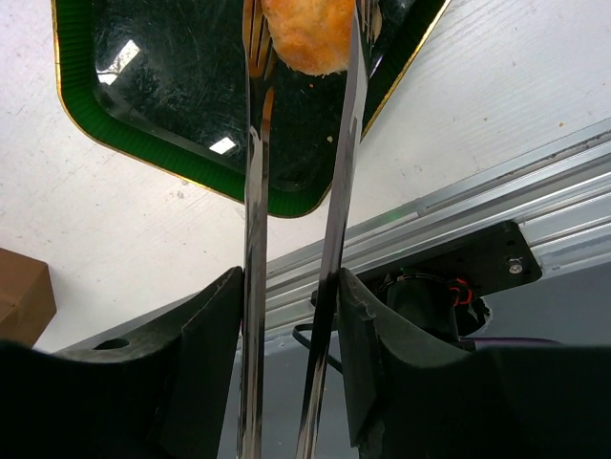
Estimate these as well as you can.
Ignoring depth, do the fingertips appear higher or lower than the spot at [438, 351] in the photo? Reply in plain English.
The fingertips are higher in the photo.
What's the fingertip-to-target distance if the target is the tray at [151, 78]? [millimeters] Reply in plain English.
The tray sits 173 mm from the gripper's fingertips.
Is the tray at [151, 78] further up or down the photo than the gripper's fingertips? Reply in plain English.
The tray at [151, 78] is further up in the photo.
